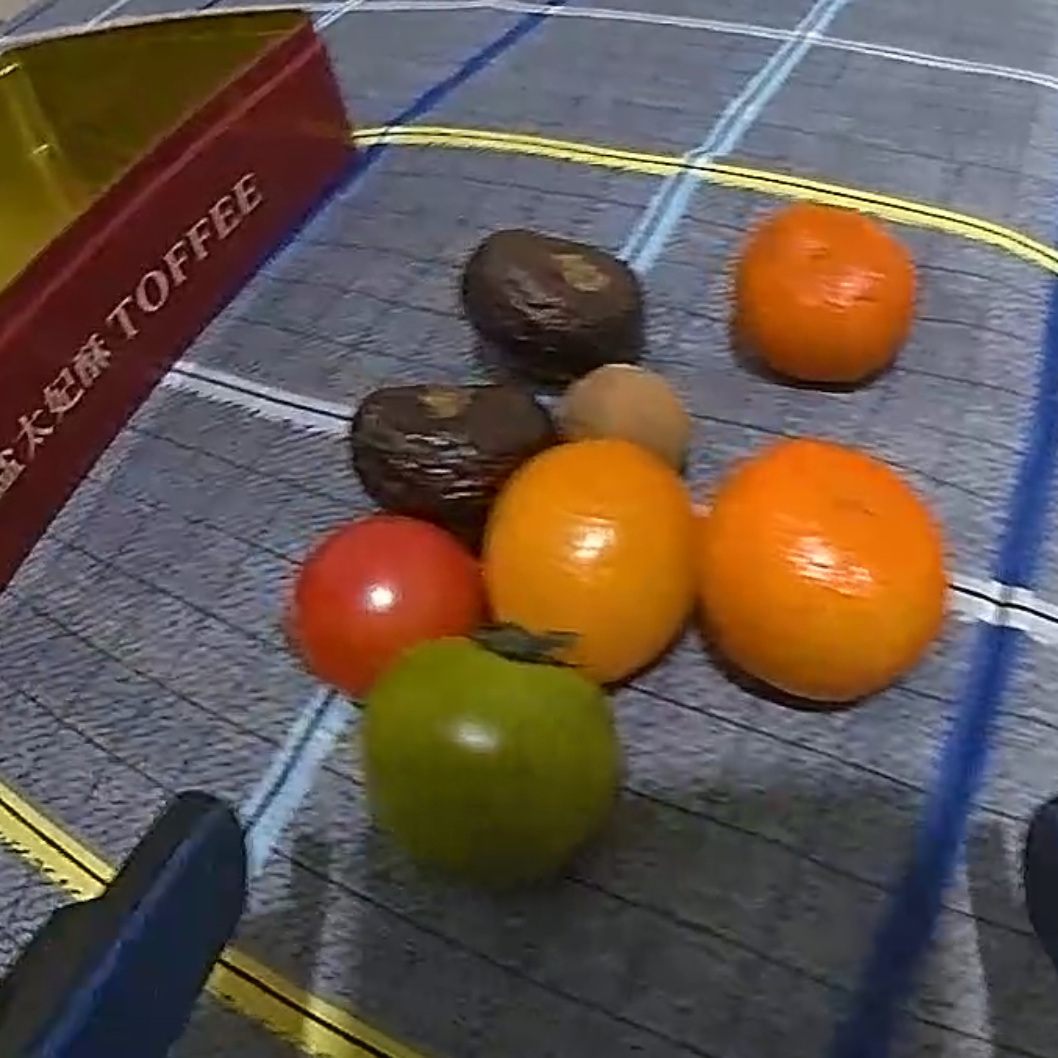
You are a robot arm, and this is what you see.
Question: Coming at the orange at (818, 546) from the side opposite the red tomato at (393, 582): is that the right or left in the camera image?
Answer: right

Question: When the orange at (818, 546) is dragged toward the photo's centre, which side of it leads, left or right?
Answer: left

